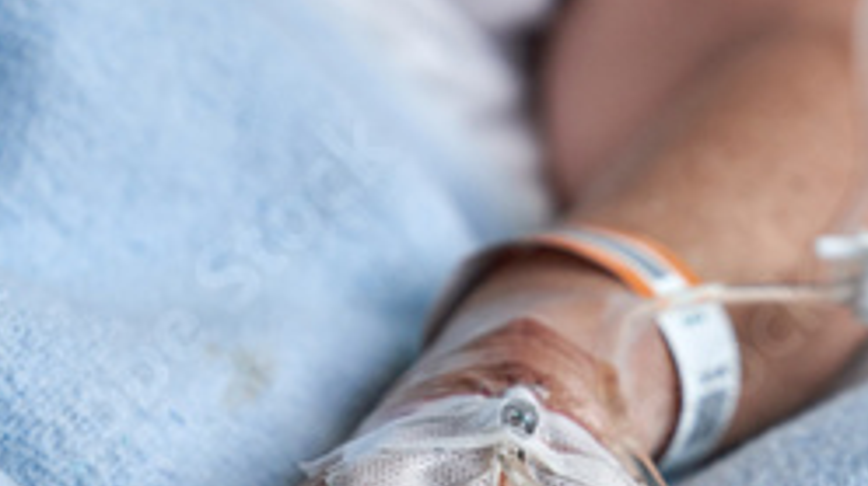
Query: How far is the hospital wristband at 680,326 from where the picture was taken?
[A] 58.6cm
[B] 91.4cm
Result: A
